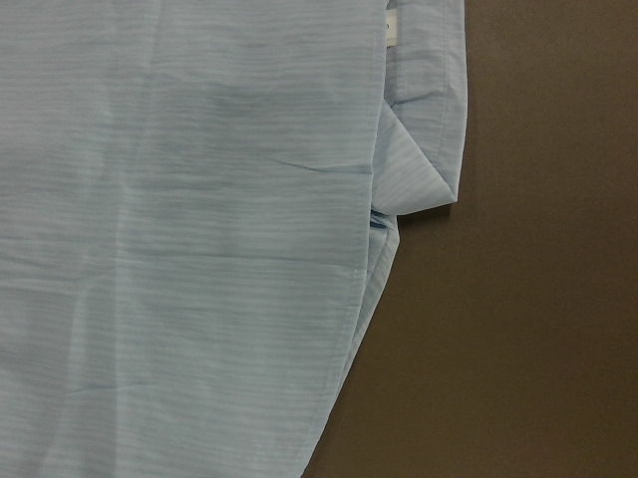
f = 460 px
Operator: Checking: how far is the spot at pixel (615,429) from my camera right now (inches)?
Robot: 9.4
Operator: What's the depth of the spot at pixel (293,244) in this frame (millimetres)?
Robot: 272
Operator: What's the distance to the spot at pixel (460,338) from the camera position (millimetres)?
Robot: 256
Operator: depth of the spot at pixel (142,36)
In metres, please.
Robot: 0.304
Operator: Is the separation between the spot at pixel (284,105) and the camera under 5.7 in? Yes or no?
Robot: no
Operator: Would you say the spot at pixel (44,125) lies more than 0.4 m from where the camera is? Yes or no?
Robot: no
